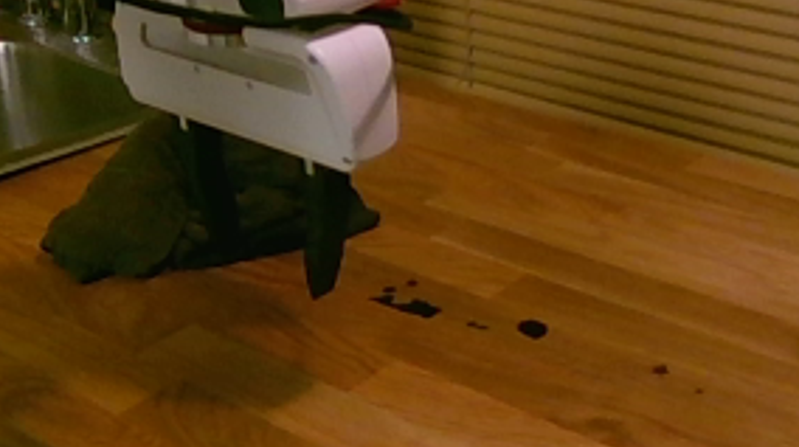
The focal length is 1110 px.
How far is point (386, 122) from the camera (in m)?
0.588
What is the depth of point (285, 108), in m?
0.596
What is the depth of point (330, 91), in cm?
56.1
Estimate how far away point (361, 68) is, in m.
0.567
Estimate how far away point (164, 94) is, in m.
0.658
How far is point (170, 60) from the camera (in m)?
0.642
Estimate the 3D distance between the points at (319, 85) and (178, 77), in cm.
12.2
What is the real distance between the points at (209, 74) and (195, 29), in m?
0.036
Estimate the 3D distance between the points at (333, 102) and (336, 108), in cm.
0.3
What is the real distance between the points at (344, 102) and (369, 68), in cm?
2.4
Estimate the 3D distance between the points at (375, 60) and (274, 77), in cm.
6.1
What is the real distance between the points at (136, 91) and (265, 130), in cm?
11.7
